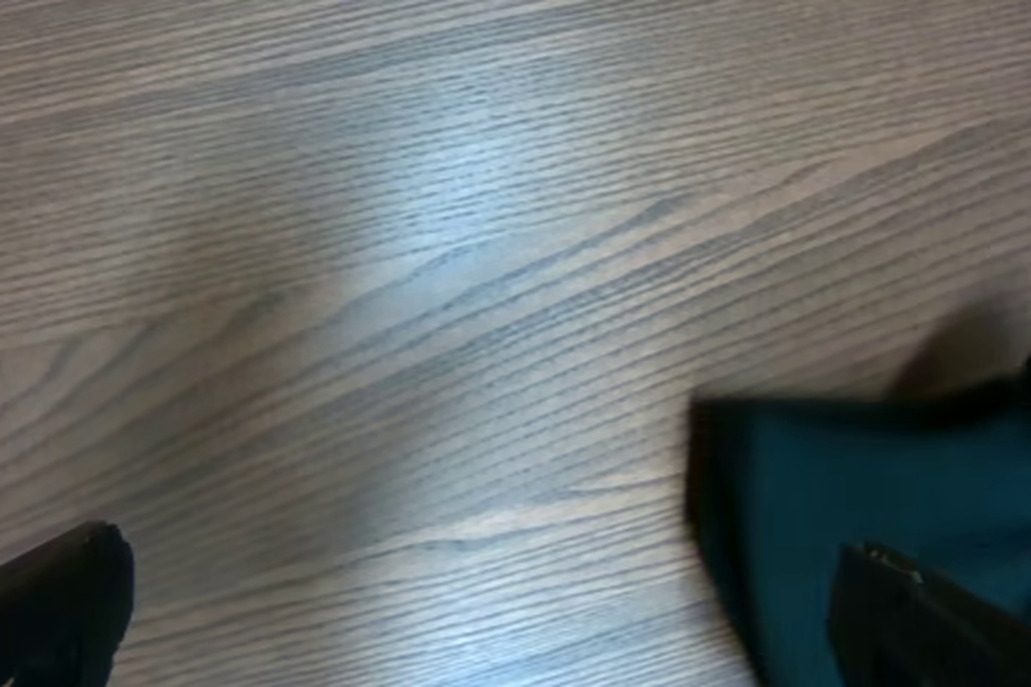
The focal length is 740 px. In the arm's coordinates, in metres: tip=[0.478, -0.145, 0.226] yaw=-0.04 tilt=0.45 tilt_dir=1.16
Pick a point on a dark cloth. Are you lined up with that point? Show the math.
Dark cloth: pixel (1029, 482)
Spot straight below the gripper: (394, 359)
Error right in the image: about 0.271 m
Error up in the image: about -0.050 m
Image right, in the arm's axes = (cos(yaw), sin(yaw)) = (cos(-0.04), sin(-0.04)) = (0.999, -0.040)
Image up, in the arm's axes = (-sin(yaw), cos(yaw)) = (0.040, 0.999)
Move = error right * image right + error up * image up = 0.271 * (0.999, -0.040) + (-0.050) * (0.040, 0.999) = (0.269, -0.061) m
Target = tip + move = (0.478, -0.145) + (0.269, -0.061) = (0.747, -0.206) m
Distance to move = sqrt(0.269^2 + (-0.061)^2) = 0.276 m
Lined up (within 0.02 m)? 0.276 >= 0.02, so no
